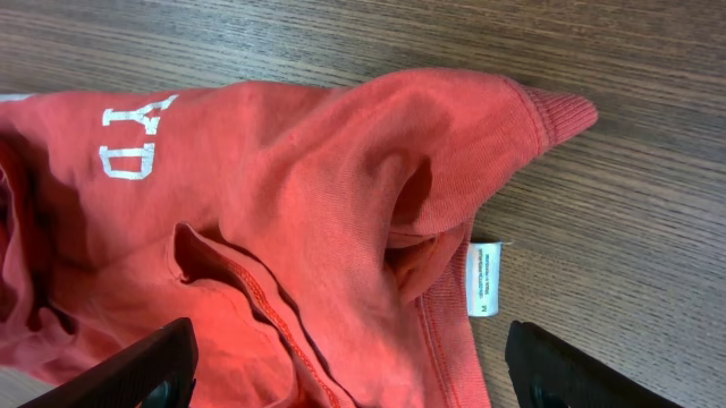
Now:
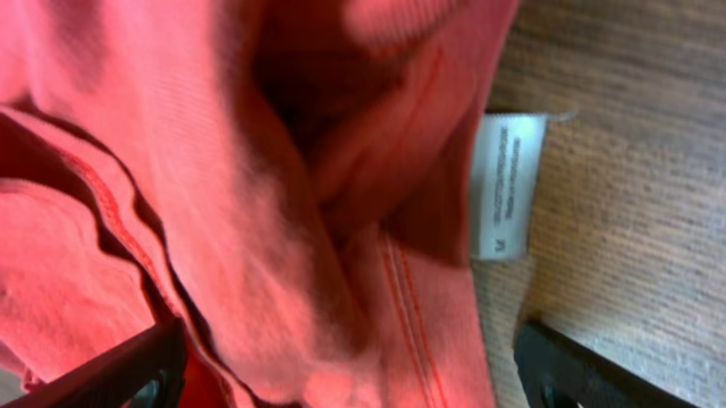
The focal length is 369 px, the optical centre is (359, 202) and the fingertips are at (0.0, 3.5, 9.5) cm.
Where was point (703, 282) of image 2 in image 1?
[589, 324]
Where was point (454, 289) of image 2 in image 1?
[460, 334]
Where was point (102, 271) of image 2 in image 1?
[244, 331]
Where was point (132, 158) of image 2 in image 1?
[275, 265]
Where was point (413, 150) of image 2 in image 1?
[436, 262]
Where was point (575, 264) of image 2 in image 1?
[525, 317]
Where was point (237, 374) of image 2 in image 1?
[344, 387]
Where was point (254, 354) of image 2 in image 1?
[360, 373]
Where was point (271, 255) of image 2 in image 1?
[383, 320]
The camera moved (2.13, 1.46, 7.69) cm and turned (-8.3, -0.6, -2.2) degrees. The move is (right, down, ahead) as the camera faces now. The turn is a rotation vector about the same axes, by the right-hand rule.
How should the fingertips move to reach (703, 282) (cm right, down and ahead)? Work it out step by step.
In image 1: (589, 324)
Lens distortion: small
Without the rotation = (589, 324) rotated by (8.3, 0.6, 2.2) degrees = (582, 276)
Shift in x = 582 - 703 = -121 px
Pixels from centre = 582 - 359 = 223 px
Depth = (focal length * move right - pixels from centre * move ahead) / shift = (369 * 2.13 - 223 * 7.69) / (-121) = (785.97 - 1714.87) / (-121) = -928.9 / (-121) = 7.7 cm
Right of the camera = (x - centre x) * depth / focal length = (703 - 359) * 7.7 / 369 = 7.2 cm
Down from the camera = (y - centre y) * depth / focal length = (282 - 202) * 7.7 / 369 = 1.7 cm
From the fingertips = (right, down, depth) - fingertips = (7.2, 1.7, 7.7) - (0.0, 3.5, 9.5) = (7.2, -1.8, -1.8) cm
If I closed now, would that point be between the fingertips? no
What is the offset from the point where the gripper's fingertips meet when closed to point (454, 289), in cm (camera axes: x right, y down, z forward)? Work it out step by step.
In image 1: (460, 334)
Lens distortion: small
Without the rotation = (460, 334) rotated by (8.3, 0.6, 2.2) degrees = (456, 280)
Shift in y = 280 - 289 = -9 px, too small to triangulate
Depth by eye ~ 9.3 cm
Right of the camera = (x - centre x) * depth / focal length = (454 - 359) * 9.3 / 369 = 2.4 cm
Down from the camera = (y - centre y) * depth / focal length = (289 - 202) * 9.3 / 369 = 2.2 cm
From the fingertips = (right, down, depth) - fingertips = (2.4, 2.2, 9.3) - (0.0, 3.5, 9.5) = (2.4, -1.3, -0.2) cm
If I closed now, would that point be between the fingertips? maybe
